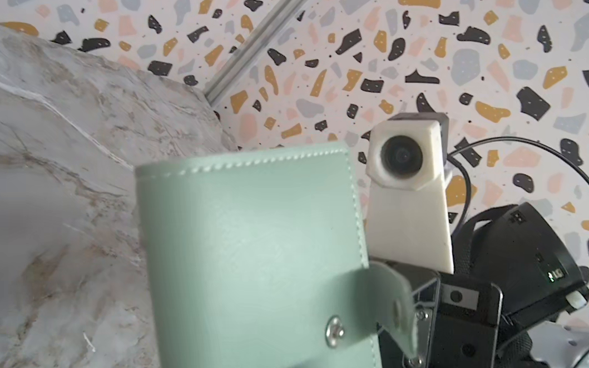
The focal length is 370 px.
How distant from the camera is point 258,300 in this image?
0.303 feet

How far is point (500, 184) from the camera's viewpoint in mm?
702

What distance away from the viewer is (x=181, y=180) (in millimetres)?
80

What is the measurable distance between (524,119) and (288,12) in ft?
1.595

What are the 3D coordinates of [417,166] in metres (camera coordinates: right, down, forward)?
(0.062, -0.008, 0.198)

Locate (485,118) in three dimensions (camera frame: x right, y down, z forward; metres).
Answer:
(0.338, -0.107, 0.707)

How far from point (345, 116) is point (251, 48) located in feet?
0.828

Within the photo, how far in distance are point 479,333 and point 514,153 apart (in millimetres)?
590

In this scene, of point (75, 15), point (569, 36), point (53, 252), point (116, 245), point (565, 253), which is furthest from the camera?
point (569, 36)

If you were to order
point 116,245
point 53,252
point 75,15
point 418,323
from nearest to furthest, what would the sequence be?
1. point 418,323
2. point 53,252
3. point 116,245
4. point 75,15

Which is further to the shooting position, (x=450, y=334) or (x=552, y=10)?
(x=552, y=10)

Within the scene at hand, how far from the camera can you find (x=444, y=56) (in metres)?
0.727

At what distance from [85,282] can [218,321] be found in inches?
12.63

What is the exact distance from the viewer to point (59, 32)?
0.546m

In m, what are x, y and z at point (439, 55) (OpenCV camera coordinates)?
(0.264, -0.219, 0.729)

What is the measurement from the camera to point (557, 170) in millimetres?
673

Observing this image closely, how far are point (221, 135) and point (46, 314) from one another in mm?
527

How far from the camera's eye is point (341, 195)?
0.382ft

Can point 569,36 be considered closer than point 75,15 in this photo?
No

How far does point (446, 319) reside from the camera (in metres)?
0.200

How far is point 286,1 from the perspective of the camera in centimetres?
79.8

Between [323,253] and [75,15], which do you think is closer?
[323,253]

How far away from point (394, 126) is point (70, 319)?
0.303 meters
